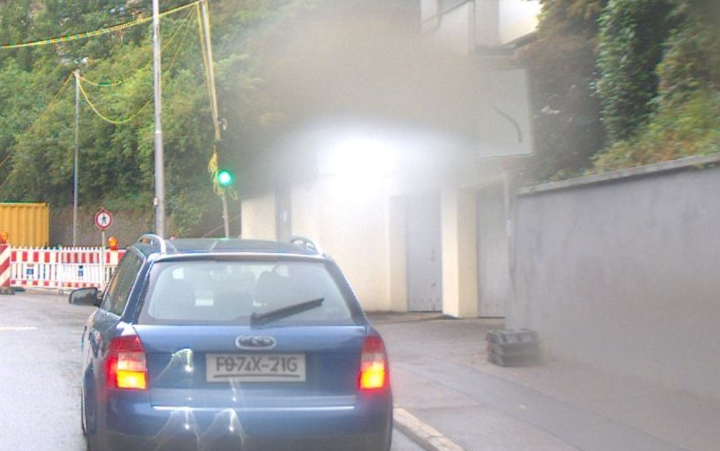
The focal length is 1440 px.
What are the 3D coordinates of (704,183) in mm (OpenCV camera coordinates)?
(2730, -321, 11780)

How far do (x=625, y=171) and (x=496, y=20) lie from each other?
15.8 meters

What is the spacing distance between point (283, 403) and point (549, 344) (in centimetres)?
869

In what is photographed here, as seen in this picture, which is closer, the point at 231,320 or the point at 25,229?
the point at 231,320

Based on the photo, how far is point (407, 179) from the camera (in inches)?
1017

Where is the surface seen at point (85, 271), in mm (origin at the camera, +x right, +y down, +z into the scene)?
(-6602, 1042, 34266)

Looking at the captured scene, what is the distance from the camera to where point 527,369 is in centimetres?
1461

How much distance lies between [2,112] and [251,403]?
4247 centimetres

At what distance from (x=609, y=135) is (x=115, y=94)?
1068 inches

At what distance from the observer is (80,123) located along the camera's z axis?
41952 mm

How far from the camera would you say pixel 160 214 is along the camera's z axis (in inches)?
1419

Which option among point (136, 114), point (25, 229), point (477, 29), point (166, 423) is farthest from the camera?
point (25, 229)

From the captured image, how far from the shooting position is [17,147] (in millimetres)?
44799

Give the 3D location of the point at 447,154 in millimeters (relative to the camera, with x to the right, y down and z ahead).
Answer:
(1438, -1131, 24023)

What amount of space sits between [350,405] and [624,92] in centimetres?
887

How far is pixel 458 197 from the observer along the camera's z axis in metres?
23.7

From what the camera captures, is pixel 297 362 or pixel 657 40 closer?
pixel 297 362

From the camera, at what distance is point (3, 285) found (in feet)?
115

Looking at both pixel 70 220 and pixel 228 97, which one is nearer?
pixel 228 97

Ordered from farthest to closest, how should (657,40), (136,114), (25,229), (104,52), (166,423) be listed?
(104,52), (25,229), (136,114), (657,40), (166,423)

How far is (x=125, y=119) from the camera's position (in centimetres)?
3923

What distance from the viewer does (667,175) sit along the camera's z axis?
1254 cm

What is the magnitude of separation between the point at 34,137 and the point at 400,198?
831 inches
